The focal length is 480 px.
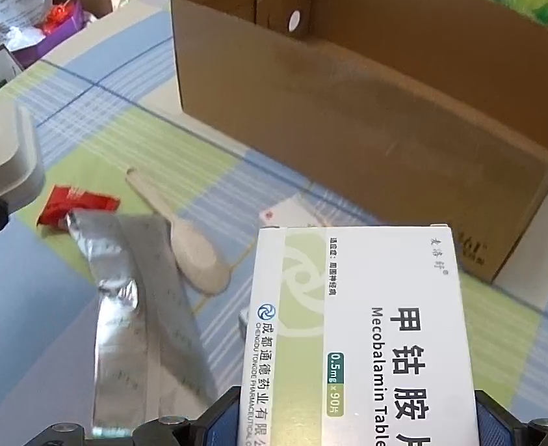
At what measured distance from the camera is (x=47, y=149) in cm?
45.0

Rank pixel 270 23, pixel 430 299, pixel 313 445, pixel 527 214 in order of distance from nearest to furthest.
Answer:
1. pixel 313 445
2. pixel 430 299
3. pixel 527 214
4. pixel 270 23

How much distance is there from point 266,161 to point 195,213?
8.4 centimetres

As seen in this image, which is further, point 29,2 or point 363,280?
point 29,2

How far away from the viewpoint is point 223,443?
11.1 centimetres

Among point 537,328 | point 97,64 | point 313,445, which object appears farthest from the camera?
point 97,64

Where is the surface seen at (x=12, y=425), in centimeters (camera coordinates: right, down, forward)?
(-18.3, 12.7, 27.5)

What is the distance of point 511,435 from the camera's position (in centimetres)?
9.1

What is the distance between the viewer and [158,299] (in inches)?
11.49

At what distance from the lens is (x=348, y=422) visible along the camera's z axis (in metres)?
0.116

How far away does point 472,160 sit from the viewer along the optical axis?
290 millimetres

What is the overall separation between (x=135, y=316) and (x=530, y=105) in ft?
1.376

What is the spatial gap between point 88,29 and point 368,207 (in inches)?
18.67

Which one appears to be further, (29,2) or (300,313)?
(29,2)

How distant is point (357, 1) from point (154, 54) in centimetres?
24.4

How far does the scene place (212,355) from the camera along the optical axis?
1.036ft

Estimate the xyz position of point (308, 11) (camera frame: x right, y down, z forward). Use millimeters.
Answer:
(33, -257, 551)

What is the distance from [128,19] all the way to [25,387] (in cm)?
50.3

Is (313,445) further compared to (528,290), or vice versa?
(528,290)

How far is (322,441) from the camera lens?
0.113 metres

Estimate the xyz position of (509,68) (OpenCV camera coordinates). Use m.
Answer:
(0.229, -0.163, 0.433)

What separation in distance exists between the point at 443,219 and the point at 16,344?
1.079 ft

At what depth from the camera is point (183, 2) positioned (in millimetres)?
375
